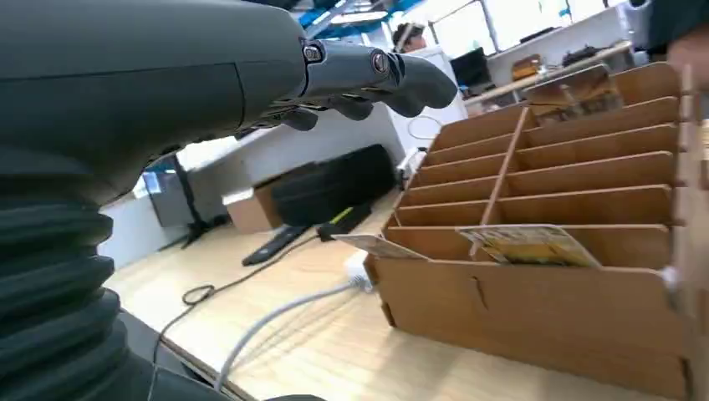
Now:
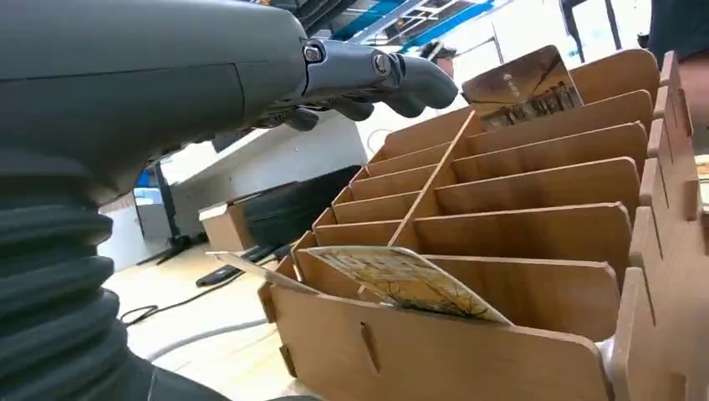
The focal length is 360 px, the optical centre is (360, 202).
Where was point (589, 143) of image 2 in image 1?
[633, 139]
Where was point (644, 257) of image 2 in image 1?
[686, 220]
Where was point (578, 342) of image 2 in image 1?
[649, 272]
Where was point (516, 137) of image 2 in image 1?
[569, 132]
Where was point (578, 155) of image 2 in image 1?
[624, 148]
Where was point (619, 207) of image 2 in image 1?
[666, 188]
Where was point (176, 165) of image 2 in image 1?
[191, 153]
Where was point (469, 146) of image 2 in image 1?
[527, 139]
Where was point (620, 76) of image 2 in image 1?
[650, 83]
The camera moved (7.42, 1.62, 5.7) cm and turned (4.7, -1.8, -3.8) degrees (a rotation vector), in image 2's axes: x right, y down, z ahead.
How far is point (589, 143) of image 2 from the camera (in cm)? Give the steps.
Match in image 1: (633, 139)
Lens distortion: small
Without the rotation = (633, 139) rotated by (-4.7, 1.8, 3.8) degrees = (651, 187)
Shift in x = 651 - 589 = 62 px
Pixels from centre = 651 - 360 = 291 px
Depth = (focal length × move right - pixels from centre × move ahead) / shift = (360 × 7.42 - 291 × 5.7) / 62 = (2671.2 - 1658.7) / 62 = 1012.5 / 62 = 16.3 cm
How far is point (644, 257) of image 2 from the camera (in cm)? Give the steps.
Match in image 1: (686, 220)
Lens distortion: small
Without the rotation = (686, 220) rotated by (-4.7, 1.8, 3.8) degrees = (708, 274)
Shift in x = 708 - 644 = 64 px
Pixels from centre = 708 - 360 = 348 px
Depth = (focal length × move right - pixels from centre × move ahead) / shift = (360 × 7.42 - 348 × 5.7) / 64 = (2671.2 - 1983.6) / 64 = 687.6 / 64 = 10.7 cm
